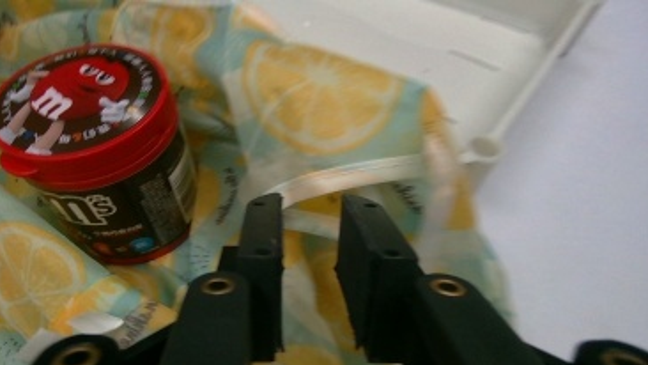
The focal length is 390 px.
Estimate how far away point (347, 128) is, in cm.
13.6
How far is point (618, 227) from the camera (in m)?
0.187
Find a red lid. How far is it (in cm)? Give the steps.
Position in the image: (84, 119)
Endpoints: (1, 150), (167, 86)
Size in the image = sqrt((167 - 1)^2 + (150 - 86)^2) = 178 px
Physical size: about 5.8 cm
Distance from the camera = focal length * physical size / size in the image = 390 * 5.8 / 178 = 12.7 cm
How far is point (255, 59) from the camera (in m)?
0.157
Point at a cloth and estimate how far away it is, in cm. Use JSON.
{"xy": [312, 128], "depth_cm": 14.6}
